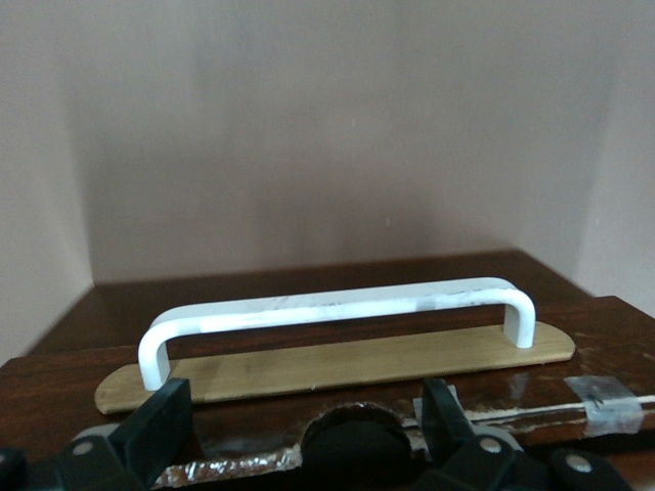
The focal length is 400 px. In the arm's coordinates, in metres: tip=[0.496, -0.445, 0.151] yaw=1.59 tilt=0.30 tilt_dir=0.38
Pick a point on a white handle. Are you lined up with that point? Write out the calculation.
White handle: pixel (437, 296)
Where the gripper would land: (305, 399)
Offset right in the picture ~ 0.056 m
Offset up in the picture ~ 0.041 m
Picture right, in the arm's axes = (cos(yaw), sin(yaw)) = (cos(1.59), sin(1.59)) = (-0.019, 1.000)
Picture up, in the arm's axes = (-sin(yaw), cos(yaw)) = (-1.000, -0.019)
Move = offset right * picture right + offset up * picture up = 0.056 * (-0.019, 1.000) + 0.041 * (-1.000, -0.019) = (-0.042, 0.055) m
New position = tip + move = (0.496, -0.445) + (-0.042, 0.055) = (0.454, -0.390) m
Distance to move = sqrt((-0.042)**2 + 0.055**2) = 0.069 m
Lined up (within 0.02 m)? 0.069 >= 0.02, so no
